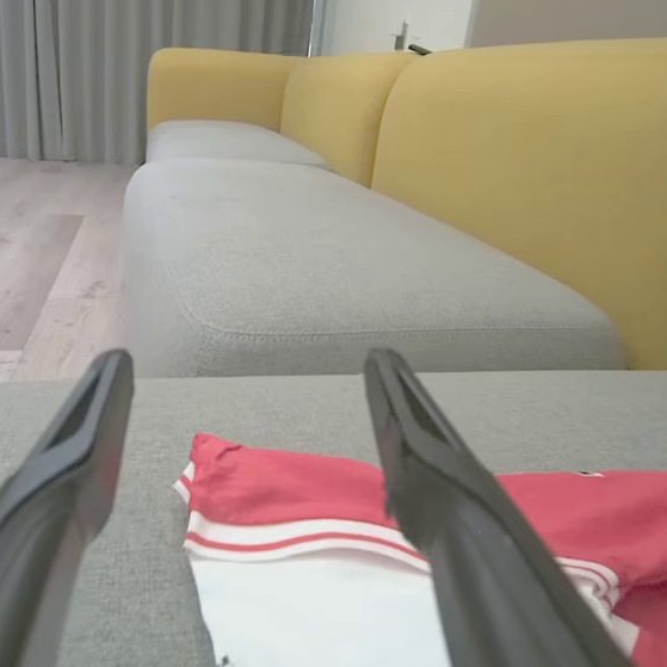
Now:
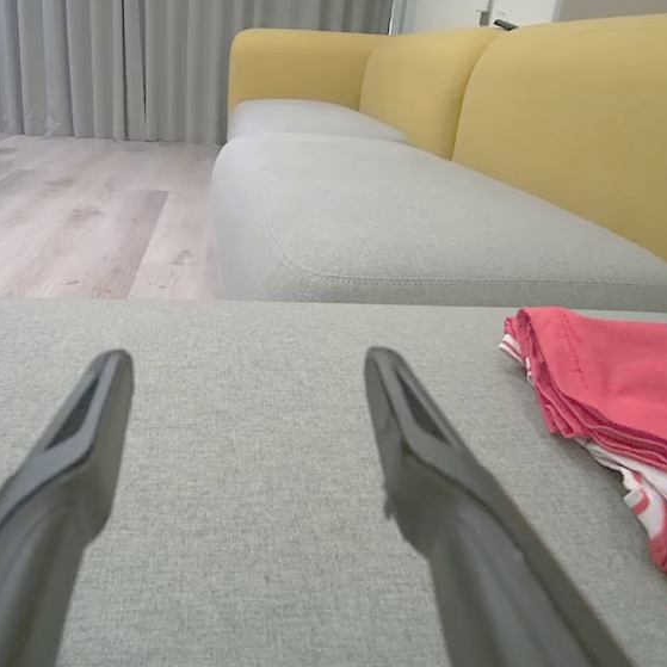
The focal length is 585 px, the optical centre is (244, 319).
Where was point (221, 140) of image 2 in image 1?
[140, 161]
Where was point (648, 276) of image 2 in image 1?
[573, 318]
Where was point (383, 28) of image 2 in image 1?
[302, 49]
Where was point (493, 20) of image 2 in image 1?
[407, 45]
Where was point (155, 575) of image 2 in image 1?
out of view
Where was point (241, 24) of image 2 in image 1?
[159, 42]
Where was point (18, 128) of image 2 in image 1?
out of view
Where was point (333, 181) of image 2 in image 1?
[244, 216]
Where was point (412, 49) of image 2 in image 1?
[329, 72]
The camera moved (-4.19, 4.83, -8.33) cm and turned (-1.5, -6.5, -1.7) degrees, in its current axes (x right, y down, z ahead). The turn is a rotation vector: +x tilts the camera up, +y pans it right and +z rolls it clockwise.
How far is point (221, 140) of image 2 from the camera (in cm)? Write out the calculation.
In image 1: (140, 161)
Lens distortion: small
With the camera's turn undone = (140, 161) rotated by (1.5, 6.5, 1.7) degrees = (212, 145)
Parallax in x = 212 - 221 = -9 px, too small to triangulate
Depth by eye ≈ 360.7 cm
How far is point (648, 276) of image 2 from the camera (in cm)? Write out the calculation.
In image 1: (573, 318)
Lens distortion: too large to triangulate
Depth by eye ≈ 71.5 cm
